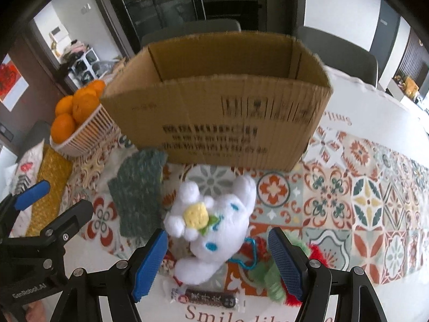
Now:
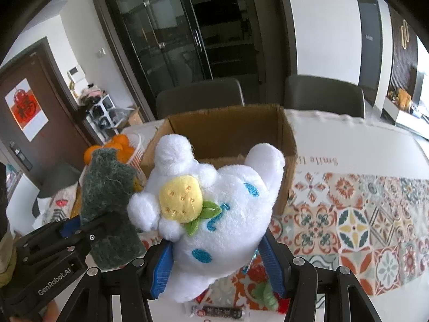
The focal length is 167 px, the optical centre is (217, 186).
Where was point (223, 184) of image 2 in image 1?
moved
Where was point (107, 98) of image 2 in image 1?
[90, 52]
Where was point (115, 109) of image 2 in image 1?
[99, 62]
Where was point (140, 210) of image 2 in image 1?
moved
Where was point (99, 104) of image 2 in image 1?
[82, 59]
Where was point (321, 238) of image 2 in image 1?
[335, 209]
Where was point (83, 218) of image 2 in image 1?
moved
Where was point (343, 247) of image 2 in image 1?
[357, 223]
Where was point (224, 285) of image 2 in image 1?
hidden
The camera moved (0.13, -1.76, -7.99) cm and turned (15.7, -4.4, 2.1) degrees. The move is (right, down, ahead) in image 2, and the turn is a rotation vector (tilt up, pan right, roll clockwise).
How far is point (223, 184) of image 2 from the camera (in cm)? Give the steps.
Same point in image 1: it moved, so can't triangulate
Depth by eye ~ 9.4 cm
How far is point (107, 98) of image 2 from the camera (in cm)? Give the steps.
Same point in image 1: (90, 52)
Lens distortion: too large to triangulate
Depth by eye ~ 133.3 cm
